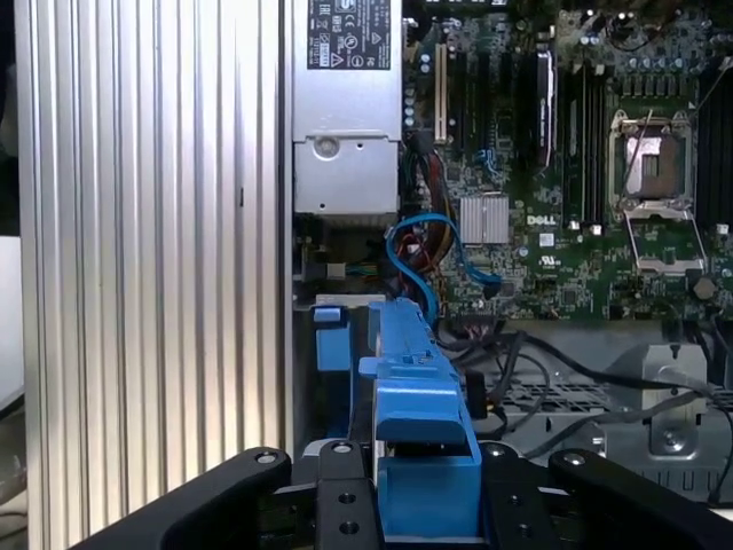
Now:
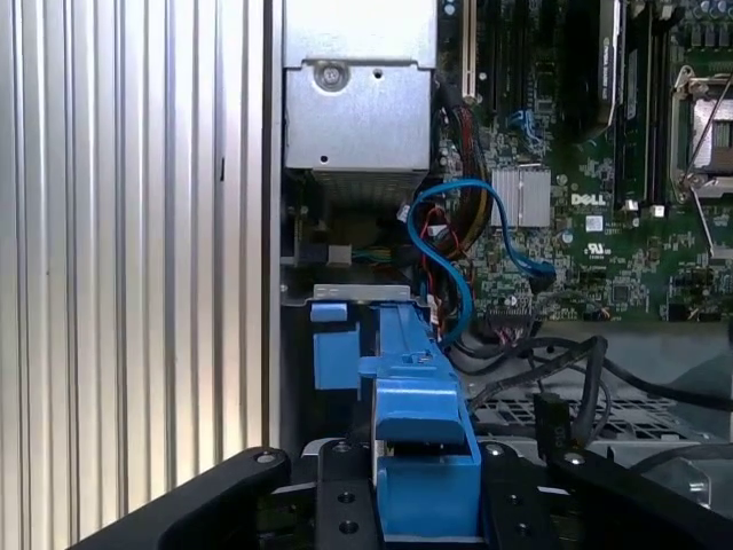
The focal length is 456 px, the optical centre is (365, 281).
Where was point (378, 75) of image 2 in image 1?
[360, 145]
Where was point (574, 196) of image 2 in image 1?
[529, 217]
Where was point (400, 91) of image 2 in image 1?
[376, 156]
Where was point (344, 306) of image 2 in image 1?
[338, 310]
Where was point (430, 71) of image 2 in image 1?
[397, 142]
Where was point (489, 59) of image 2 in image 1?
[458, 106]
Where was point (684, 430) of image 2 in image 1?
[610, 405]
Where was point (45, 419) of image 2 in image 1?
[99, 402]
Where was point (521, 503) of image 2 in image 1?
on the gripper
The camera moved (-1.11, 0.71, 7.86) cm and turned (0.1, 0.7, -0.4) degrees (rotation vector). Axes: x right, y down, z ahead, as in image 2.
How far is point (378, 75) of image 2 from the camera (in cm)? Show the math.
In image 1: (360, 145)
Lens distortion: small
Without the rotation = (360, 145) rotated by (-0.1, -0.7, 0.4) degrees = (355, 146)
Shift in y = 146 − 75 = 71 px
Pixels from centre = 146 − 281 = -135 px
Depth = (focal length × move down − pixels from centre × move ahead) / shift = (456 × 0.71 − (-135) × 7.86) / 71 = (323.76 − (-1061.1)) / 71 = 1384.86 / 71 = 19.5 cm
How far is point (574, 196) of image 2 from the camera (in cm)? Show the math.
In image 1: (529, 217)
Lens distortion: small
Without the rotation = (529, 217) rotated by (-0.1, -0.7, 0.4) degrees = (523, 219)
Shift in x = 523 − 574 = -51 px
Pixels from centre = 523 − 365 = 158 px
Depth = (focal length × move right − pixels from centre × move ahead) / shift = (456 × (-1.11) − 158 × 7.86) / (-51) = (-506.16 − 1241.88) / (-51) = -1748.04 / (-51) = 34.3 cm
